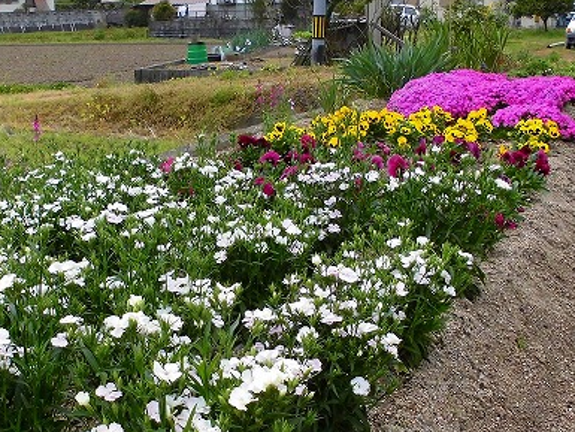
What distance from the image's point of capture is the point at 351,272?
2.51 metres

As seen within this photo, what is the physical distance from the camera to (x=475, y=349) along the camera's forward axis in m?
3.27

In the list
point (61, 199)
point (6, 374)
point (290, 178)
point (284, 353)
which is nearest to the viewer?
point (6, 374)

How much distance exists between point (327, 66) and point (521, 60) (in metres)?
3.41

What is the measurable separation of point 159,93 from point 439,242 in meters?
8.08

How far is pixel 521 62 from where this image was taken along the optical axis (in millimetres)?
11934

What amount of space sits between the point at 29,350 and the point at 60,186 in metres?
1.98

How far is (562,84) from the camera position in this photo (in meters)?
8.69

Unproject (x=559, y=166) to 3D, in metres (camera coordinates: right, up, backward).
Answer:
(2.16, 0.39, -6.08)

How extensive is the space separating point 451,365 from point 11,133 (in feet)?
23.1

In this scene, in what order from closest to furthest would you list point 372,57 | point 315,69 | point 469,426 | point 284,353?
point 284,353 → point 469,426 → point 372,57 → point 315,69

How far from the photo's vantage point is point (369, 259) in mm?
2841

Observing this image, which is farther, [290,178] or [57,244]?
[290,178]

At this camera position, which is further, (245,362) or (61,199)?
(61,199)

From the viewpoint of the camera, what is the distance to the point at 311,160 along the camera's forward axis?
4.41m

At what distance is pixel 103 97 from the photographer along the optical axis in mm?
11170

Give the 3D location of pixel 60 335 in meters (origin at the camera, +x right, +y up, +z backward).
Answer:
(-0.63, -0.33, -1.96)

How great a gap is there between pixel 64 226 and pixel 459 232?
6.31ft

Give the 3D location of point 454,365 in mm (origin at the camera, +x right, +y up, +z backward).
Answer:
(697, -626, -3098)

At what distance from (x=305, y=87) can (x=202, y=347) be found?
903 cm

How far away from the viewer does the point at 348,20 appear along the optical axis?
15.8 meters

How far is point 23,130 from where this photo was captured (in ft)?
29.5
